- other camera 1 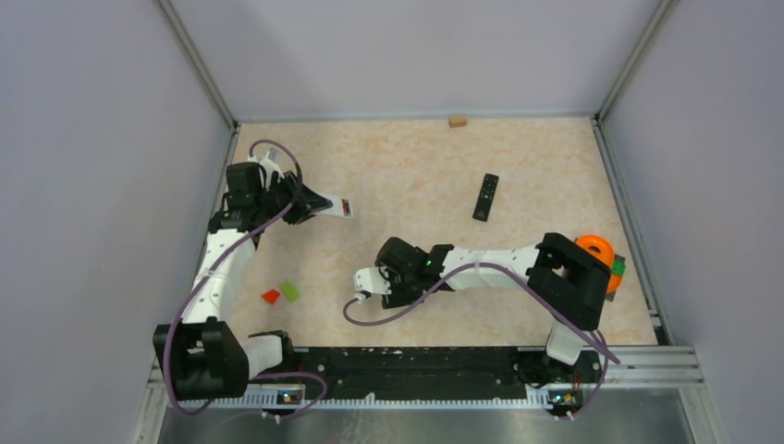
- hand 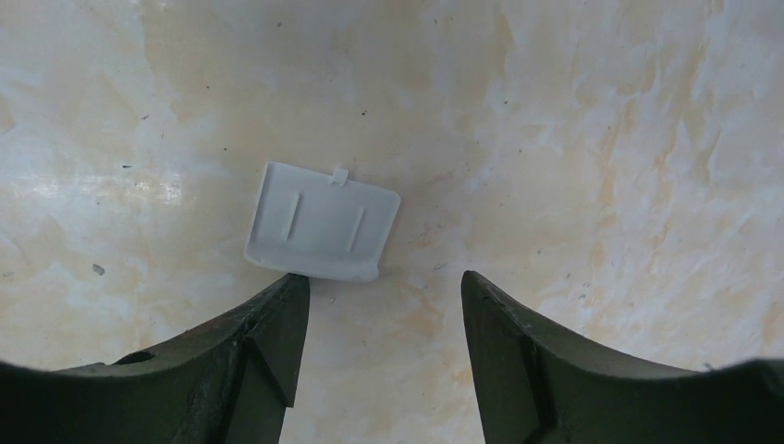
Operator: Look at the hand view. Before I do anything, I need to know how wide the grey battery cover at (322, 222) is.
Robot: 4.9 centimetres
